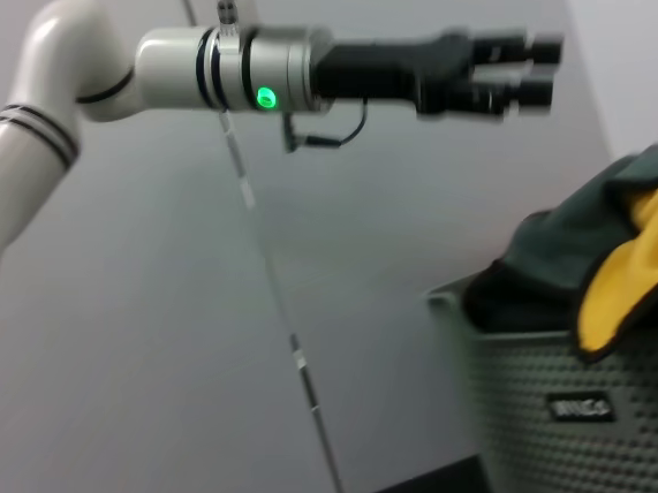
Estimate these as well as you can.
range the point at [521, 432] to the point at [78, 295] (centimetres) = 41.2
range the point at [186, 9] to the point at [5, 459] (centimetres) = 45.3
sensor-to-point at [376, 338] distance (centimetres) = 71.2
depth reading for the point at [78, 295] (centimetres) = 66.1
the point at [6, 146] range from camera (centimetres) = 42.6
